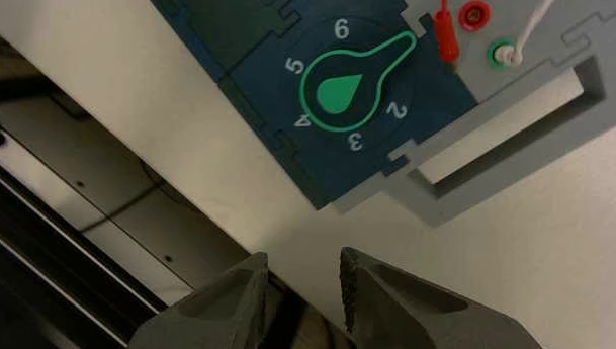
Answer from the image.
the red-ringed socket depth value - 0.217 m.
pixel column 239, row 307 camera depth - 0.090 m.
